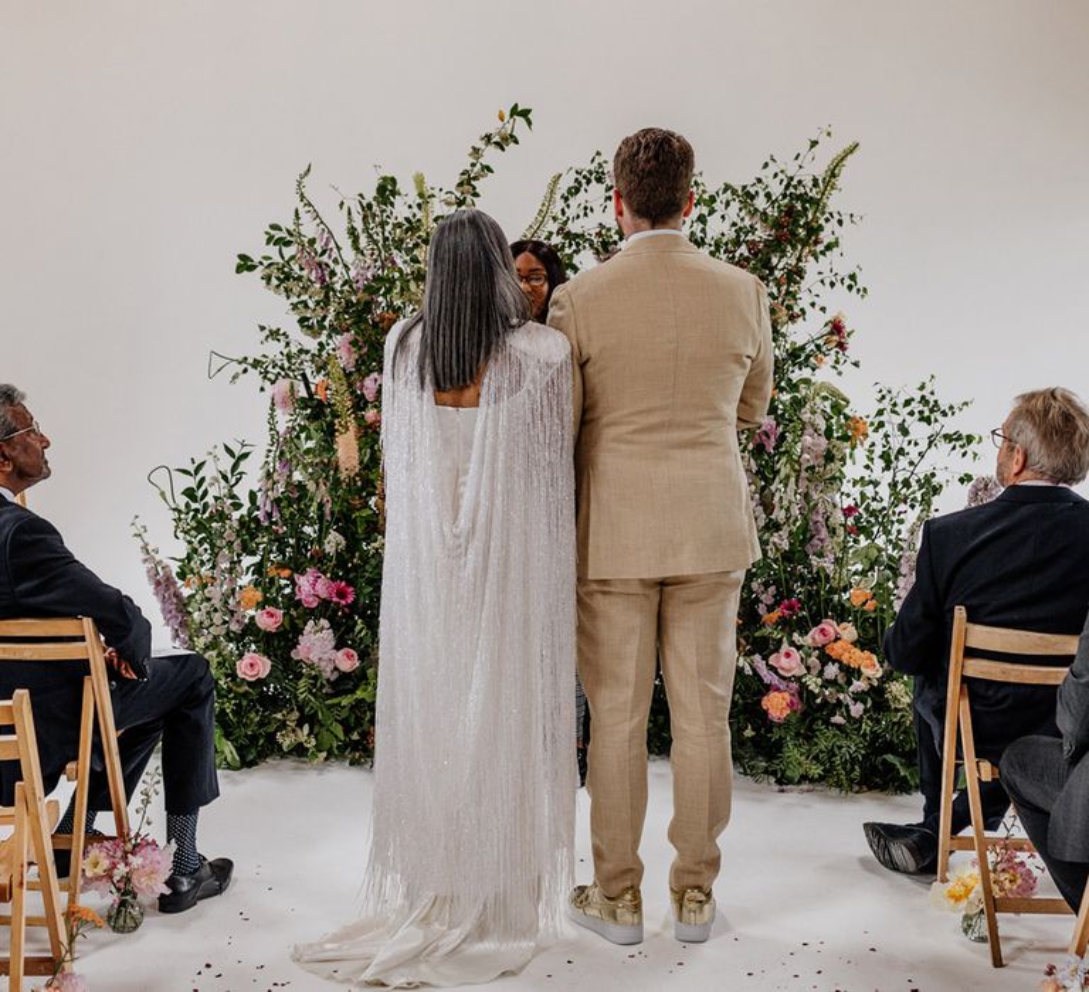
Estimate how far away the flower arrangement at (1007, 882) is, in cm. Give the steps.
Opposite edges: (960, 928), (1035, 855)
Physical span ≈ 26.2 cm
Span in the image = sqrt((1035 - 960)^2 + (928 - 855)^2) = 105 px
Focal length ≈ 1230 px
Distance from the camera = focal length * physical span / span in the image = 1230 * 26.2 / 105 = 306.9 cm
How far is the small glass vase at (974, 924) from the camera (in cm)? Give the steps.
Opposite edges: (979, 910), (979, 943)
Physical span ≈ 8.2 cm
Span in the image = 943 - 910 = 33 px
Distance from the camera = focal length * physical span / span in the image = 1230 * 8.2 / 33 = 305.6 cm
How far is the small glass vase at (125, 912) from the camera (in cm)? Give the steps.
Opposite edges: (125, 895), (125, 934)
Physical span ≈ 10.0 cm
Span in the image = 934 - 895 = 39 px
Distance from the camera = focal length * physical span / span in the image = 1230 * 10.0 / 39 = 315.4 cm
